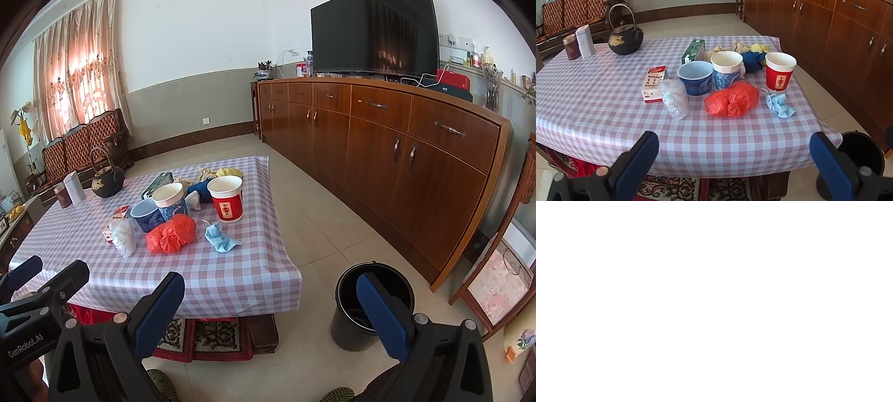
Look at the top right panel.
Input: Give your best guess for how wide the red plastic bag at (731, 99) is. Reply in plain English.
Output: Somewhere near 65 mm.
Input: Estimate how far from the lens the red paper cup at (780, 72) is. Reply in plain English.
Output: Close to 385 mm.
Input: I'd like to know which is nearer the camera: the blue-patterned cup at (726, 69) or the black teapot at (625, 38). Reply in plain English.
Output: Should be the blue-patterned cup.
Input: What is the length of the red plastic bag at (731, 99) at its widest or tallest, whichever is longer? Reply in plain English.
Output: Probably 110 mm.
